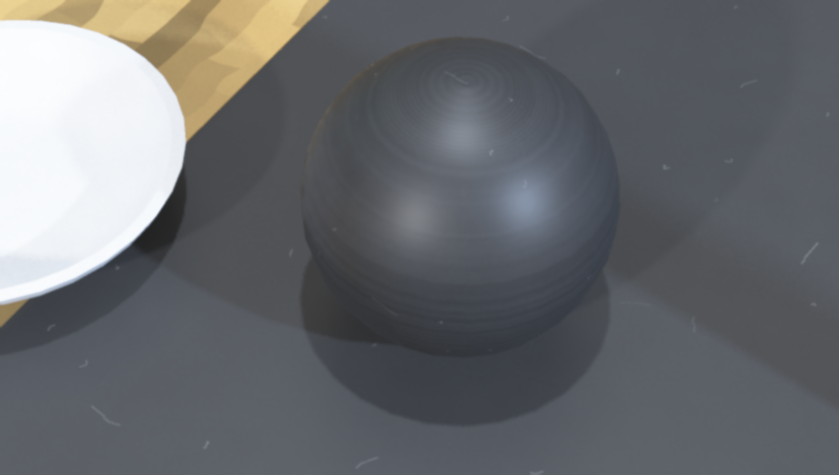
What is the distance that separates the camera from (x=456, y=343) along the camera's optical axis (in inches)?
11.41

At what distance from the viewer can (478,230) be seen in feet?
0.893

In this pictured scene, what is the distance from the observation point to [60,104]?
0.359 meters

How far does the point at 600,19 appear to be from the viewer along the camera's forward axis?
1.289ft

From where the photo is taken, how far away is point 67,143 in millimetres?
353

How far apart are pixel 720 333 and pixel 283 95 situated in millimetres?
126

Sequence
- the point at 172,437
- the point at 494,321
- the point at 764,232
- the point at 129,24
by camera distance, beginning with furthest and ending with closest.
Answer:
the point at 129,24, the point at 764,232, the point at 172,437, the point at 494,321

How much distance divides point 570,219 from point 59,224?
0.126 m

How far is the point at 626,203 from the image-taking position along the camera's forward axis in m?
0.350

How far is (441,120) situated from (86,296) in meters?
0.102

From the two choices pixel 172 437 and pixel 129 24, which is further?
pixel 129 24

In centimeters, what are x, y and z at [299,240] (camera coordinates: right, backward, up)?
(-2.8, -34.0, -0.1)

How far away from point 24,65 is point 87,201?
0.145ft

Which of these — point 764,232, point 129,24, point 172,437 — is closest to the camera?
point 172,437

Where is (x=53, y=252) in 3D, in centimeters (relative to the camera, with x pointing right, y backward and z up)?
(-8.3, -33.1, -0.3)

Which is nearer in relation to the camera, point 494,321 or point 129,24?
point 494,321

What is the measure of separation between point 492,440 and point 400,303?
43 mm

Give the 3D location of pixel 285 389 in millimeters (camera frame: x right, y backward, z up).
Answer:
(-29, -313, -33)

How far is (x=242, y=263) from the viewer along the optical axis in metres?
0.335

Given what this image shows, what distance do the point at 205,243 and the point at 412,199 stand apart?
0.271 ft

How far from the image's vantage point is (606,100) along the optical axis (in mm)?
372

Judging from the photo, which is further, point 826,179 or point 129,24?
point 129,24

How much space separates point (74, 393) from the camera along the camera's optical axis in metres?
0.311
